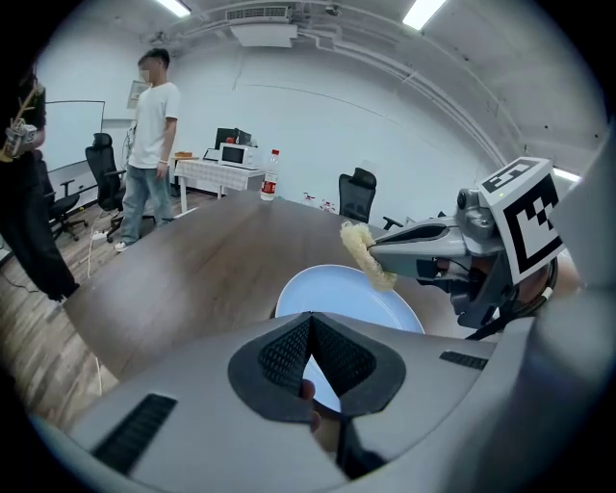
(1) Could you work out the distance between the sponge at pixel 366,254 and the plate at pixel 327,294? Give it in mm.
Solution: Around 137 mm.
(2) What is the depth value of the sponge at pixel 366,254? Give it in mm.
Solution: It's about 155 mm away.
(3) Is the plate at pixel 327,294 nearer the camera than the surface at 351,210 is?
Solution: Yes.
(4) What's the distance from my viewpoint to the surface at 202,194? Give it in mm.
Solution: Around 2869 mm.
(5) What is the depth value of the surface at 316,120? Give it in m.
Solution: Close to 2.183 m.
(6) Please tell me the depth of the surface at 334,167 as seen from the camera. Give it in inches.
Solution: Approximately 98.3 in.
